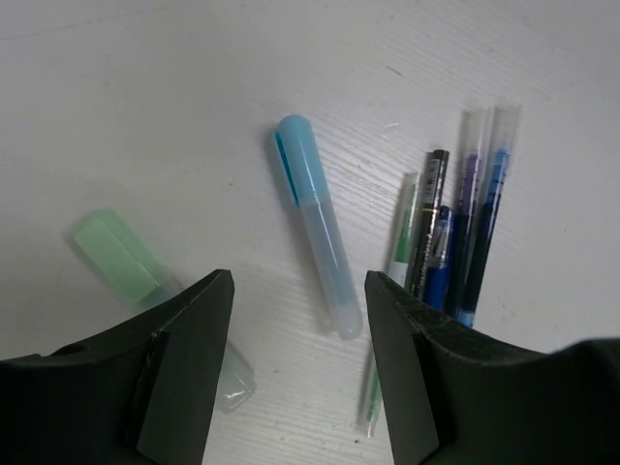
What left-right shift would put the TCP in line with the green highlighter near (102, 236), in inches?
3.5 in to the left

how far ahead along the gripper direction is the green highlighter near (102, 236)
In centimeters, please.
approx. 2.6 cm

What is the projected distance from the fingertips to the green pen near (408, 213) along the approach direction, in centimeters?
approx. 6.6 cm

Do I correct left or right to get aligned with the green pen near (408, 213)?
right

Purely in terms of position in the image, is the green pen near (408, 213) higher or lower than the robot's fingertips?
higher

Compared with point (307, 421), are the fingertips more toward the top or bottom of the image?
top

